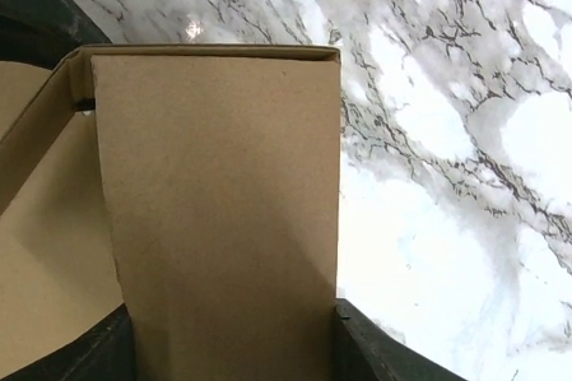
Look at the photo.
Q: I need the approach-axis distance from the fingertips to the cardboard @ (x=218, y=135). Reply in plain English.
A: That'd be 15 millimeters.
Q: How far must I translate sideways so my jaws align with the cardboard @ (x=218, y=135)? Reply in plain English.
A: Just about 3 millimeters to the left.
